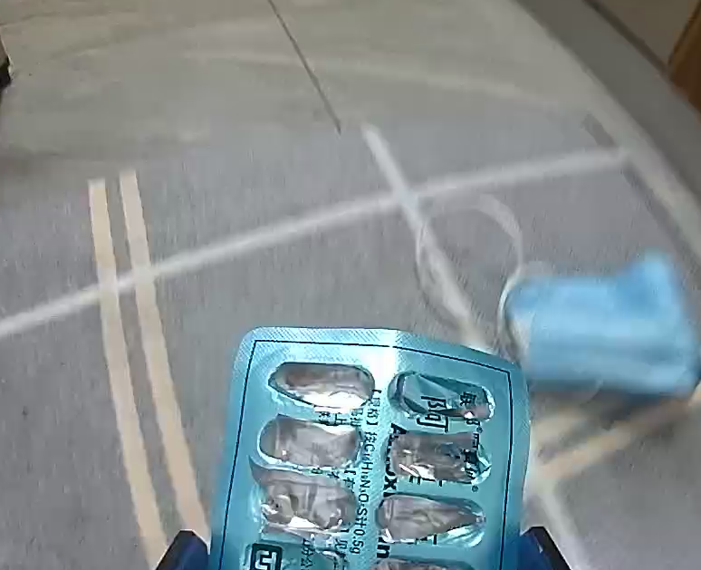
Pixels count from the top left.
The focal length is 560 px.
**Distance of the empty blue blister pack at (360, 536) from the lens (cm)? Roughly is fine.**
about 11 cm

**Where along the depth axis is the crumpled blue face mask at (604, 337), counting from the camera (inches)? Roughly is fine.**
about 7 in

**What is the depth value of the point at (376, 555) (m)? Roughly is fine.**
about 0.10 m

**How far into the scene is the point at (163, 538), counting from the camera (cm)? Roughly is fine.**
about 16 cm

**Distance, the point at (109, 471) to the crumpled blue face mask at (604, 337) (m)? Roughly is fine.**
about 0.18 m

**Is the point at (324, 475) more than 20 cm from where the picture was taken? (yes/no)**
no

